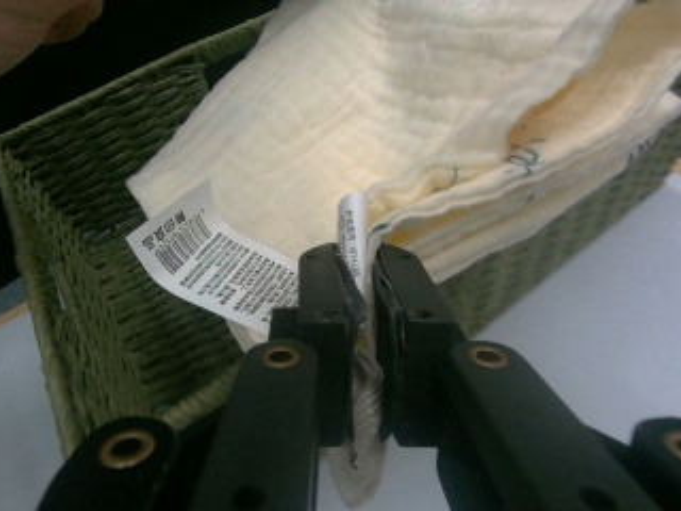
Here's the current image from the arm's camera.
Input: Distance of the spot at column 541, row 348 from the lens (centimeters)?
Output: about 27.1 centimeters
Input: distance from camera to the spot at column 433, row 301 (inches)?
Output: about 3.3 inches
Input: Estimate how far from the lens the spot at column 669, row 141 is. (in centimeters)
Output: about 29.0 centimeters
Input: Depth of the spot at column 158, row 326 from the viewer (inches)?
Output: about 12.1 inches
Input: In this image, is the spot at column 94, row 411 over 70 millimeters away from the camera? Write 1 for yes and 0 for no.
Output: 1
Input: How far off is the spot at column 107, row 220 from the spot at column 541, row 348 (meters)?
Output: about 0.330 meters
